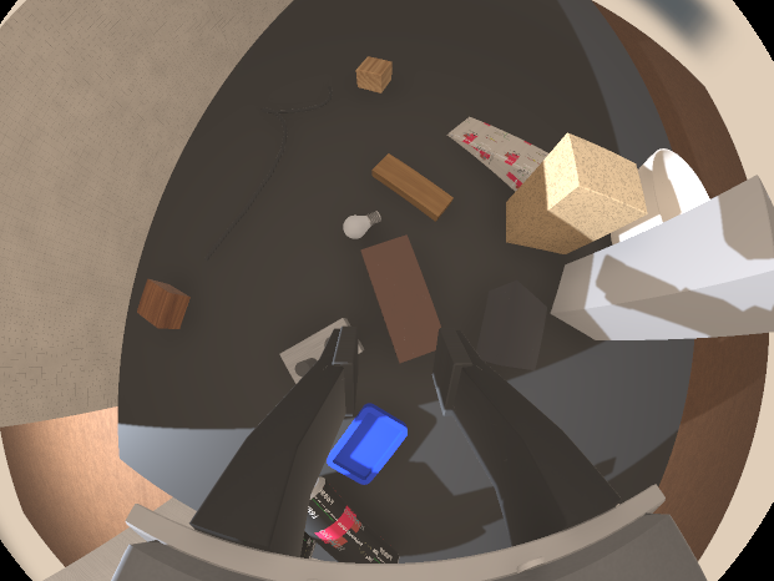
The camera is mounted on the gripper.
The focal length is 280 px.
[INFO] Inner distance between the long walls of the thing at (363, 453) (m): 0.038
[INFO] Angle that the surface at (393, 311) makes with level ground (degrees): 0
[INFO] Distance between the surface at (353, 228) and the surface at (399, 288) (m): 0.072
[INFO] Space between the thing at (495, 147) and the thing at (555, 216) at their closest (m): 0.005
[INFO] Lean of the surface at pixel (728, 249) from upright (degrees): 0
